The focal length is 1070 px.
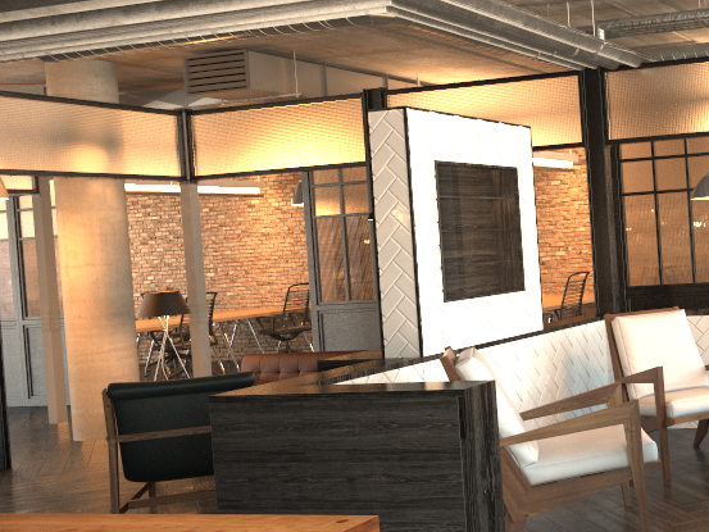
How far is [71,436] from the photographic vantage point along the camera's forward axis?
34.8ft

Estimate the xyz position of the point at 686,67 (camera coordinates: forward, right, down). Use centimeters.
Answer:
(793, 239, -153)

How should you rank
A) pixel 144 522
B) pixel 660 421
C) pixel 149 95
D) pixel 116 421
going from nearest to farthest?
1. pixel 144 522
2. pixel 660 421
3. pixel 116 421
4. pixel 149 95

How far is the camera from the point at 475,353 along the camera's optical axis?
17.0 ft

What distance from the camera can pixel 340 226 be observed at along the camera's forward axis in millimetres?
11134

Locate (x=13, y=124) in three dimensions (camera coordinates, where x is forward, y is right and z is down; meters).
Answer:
(9.43, -2.32, -1.04)

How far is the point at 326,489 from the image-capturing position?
15.3ft

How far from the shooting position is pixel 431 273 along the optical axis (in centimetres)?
589

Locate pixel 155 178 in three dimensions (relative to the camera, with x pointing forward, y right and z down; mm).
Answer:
(10368, -1542, -740)

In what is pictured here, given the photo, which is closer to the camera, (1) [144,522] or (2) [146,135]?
(1) [144,522]

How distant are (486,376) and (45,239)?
24.6 feet

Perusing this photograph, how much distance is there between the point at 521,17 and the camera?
655cm

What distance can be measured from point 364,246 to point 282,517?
27.5ft

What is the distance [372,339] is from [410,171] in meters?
5.34

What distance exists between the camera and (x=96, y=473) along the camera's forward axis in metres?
8.49

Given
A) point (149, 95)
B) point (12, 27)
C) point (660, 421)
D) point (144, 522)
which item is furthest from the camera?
point (149, 95)

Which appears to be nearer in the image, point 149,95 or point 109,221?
point 109,221

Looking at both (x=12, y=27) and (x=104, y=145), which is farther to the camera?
(x=104, y=145)

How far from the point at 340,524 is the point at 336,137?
7503 millimetres

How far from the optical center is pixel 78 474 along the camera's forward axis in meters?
8.53

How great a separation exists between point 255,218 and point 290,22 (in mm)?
9926

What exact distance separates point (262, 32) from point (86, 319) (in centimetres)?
378

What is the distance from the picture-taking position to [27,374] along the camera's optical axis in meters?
13.5
